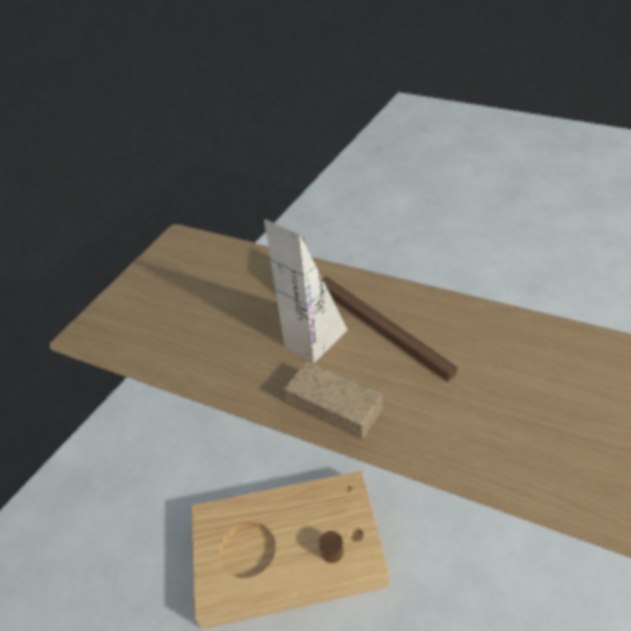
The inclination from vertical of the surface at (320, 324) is 0 degrees.
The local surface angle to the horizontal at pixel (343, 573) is 1 degree.
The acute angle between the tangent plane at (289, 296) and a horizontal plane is 90 degrees.
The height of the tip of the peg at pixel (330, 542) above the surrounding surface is 16 mm.
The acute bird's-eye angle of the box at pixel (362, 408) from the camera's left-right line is 32 degrees.
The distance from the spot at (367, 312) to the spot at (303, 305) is 109 mm.
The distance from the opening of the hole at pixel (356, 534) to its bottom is 7 mm.
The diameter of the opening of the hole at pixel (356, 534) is 11 mm.
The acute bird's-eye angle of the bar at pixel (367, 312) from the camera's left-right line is 49 degrees.
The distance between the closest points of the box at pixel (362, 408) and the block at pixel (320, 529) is 45 mm.
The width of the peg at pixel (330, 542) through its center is 18 mm.
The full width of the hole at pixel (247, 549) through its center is 44 mm.
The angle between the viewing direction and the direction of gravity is 45 degrees.
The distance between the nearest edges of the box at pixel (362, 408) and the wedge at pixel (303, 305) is 19 mm.
